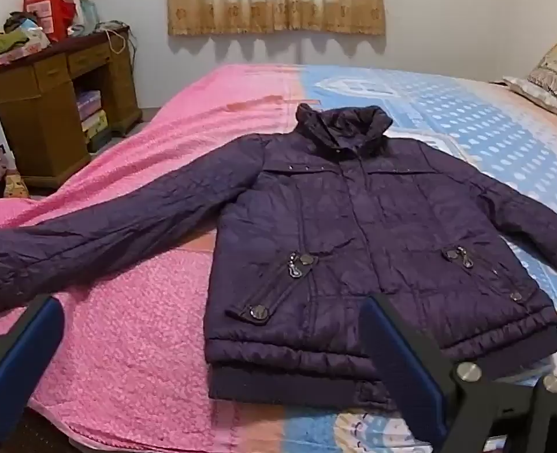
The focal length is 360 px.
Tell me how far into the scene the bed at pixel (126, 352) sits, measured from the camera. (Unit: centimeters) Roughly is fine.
28 centimeters
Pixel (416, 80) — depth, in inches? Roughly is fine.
51 inches
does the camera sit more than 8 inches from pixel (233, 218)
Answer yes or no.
yes
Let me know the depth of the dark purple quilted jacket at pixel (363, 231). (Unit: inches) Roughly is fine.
15 inches
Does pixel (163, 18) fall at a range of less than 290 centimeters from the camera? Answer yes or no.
yes
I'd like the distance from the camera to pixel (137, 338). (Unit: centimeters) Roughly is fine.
29 centimeters
